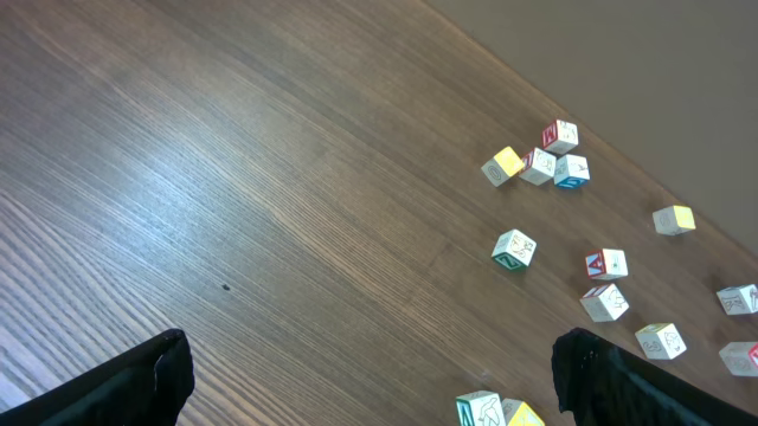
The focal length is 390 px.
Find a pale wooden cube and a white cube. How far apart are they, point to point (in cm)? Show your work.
Pale wooden cube: pixel (738, 354), depth ~ 45.3 cm
White cube: pixel (659, 337), depth ~ 41.7 cm
Offset in the image plane ~ 12.4 cm
Depth offset = 45.3 - 41.7 = 3.6 cm
Straight-line distance = sqrt(offset in the image plane**2 + depth offset**2) = sqrt(12.4**2 + 3.6**2) = 12.9 cm
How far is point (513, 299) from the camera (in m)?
0.416
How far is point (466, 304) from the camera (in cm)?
39.8
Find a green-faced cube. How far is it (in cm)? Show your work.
Position in the image: (516, 246)
Opposite edges: (497, 241), (531, 258)
Size in the image = sqrt((531 - 497)**2 + (258 - 241)**2) = 38 px
Actual size ~ 3.9 cm
Distance from the camera = focal length * actual size / size in the image = 390 * 3.9 / 38 = 40.0 cm
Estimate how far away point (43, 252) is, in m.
0.312
